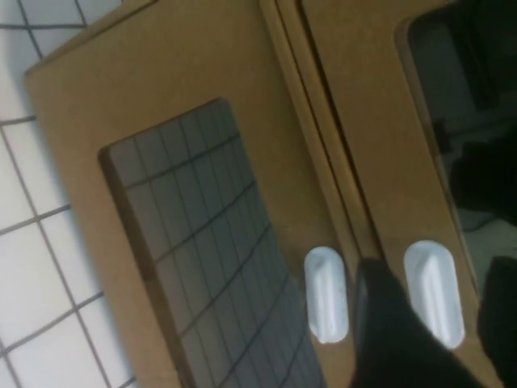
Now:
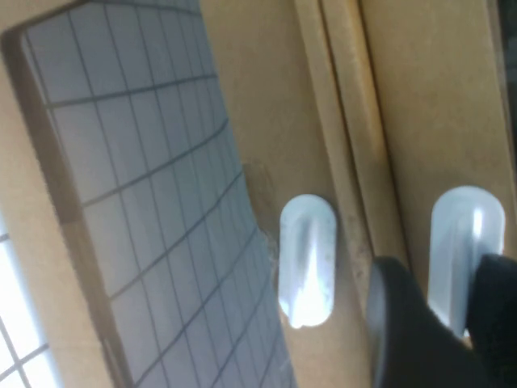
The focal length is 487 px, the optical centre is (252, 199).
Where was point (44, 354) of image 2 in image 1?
[132, 385]
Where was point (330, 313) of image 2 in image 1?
[347, 331]
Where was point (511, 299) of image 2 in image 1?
on the gripper
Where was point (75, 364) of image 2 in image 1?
out of view
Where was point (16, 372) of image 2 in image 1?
out of view
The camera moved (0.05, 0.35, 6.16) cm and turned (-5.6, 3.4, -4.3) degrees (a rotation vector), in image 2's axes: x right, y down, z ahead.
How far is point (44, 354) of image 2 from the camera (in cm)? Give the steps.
Match in image 1: (132, 385)
Lens distortion: small
Without the rotation = (132, 385) rotated by (5.6, -3.4, 4.3) degrees = (93, 325)
Disparity in x = 93 - 44 = 49 px
Pixels from centre = 93 - 252 = -159 px
Depth = (focal length * move right - pixels from centre * move ahead) / disparity = (487 * 0.05 - (-159) * 6.16) / 49 = (24.35 - (-979.44)) / 49 = 1003.79 / 49 = 20.5 cm
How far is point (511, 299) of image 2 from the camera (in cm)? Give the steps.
Match in image 1: it moves with the camera, so can't triangulate
Depth by eye ~ 9.8 cm
